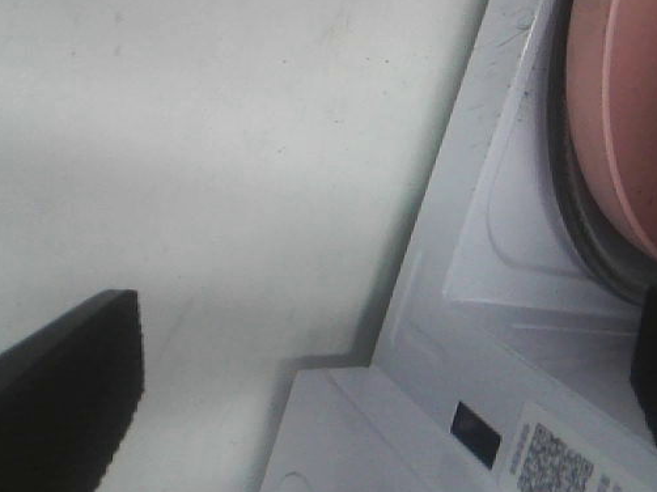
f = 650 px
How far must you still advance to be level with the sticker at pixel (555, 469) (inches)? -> approximately 0.8 in
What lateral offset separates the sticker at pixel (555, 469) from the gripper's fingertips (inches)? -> 1.6 in to the right
